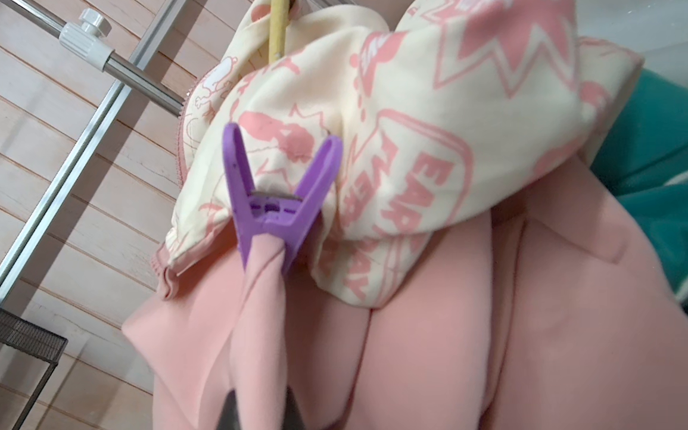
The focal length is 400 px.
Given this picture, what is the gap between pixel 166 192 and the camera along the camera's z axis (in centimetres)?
65.1

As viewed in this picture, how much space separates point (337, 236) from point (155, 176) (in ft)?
2.004

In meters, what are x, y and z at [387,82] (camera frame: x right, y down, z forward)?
(0.010, -0.031, 0.102)

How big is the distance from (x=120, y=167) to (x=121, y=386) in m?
0.337

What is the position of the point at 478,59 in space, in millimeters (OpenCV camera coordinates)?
(27, -31, 89)

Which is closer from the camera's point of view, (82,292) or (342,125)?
(342,125)

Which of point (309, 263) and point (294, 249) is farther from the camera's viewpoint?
point (309, 263)

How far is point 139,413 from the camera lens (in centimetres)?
62.8

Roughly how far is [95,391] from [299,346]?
2.145ft

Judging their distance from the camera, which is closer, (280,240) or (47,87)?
(280,240)

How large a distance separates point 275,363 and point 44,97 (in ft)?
2.305

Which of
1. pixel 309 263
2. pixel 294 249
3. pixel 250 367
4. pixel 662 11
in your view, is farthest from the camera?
pixel 662 11

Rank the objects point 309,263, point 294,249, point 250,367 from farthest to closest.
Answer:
point 309,263, point 294,249, point 250,367

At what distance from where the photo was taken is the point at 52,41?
0.563 meters

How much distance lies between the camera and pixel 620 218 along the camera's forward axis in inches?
5.84

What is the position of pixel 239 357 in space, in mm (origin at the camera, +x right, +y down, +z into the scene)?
(-22, 27, 83)

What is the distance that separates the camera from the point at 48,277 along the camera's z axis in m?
0.566

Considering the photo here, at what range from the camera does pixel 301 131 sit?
0.127 m

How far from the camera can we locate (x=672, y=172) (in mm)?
185

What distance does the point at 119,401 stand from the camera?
615 mm

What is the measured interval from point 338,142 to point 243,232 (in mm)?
32

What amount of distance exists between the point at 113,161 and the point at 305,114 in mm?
610

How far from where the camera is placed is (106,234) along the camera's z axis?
0.606 meters
